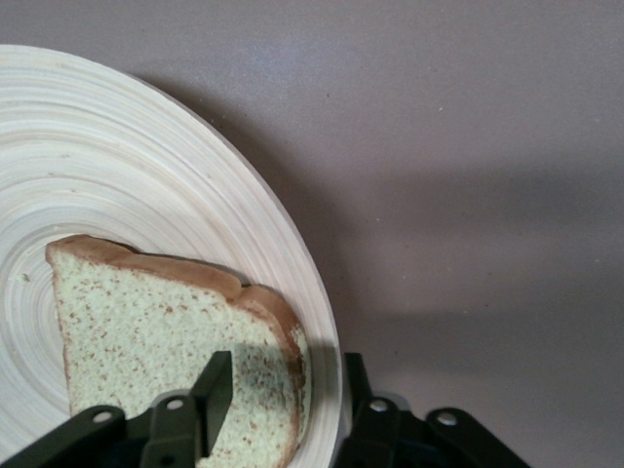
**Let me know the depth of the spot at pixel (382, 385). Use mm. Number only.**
211

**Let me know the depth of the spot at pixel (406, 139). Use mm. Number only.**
178

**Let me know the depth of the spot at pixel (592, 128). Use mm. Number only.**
164

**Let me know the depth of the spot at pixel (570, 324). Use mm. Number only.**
186

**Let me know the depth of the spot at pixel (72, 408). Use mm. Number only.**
211

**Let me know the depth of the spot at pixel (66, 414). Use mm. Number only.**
237

